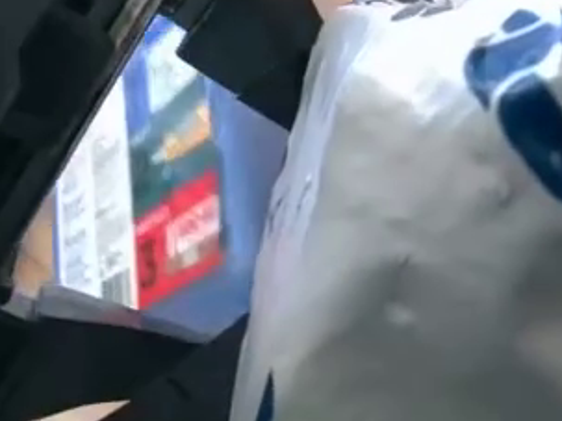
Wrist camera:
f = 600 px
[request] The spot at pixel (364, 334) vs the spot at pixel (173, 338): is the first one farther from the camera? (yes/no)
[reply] No.
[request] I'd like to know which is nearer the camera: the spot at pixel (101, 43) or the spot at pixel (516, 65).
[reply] The spot at pixel (516, 65) is closer to the camera.
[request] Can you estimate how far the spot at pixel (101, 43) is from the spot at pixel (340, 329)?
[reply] The distance is about 80mm.
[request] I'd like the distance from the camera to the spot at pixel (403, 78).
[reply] 58mm, roughly.
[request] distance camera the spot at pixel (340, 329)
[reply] That's 60mm.
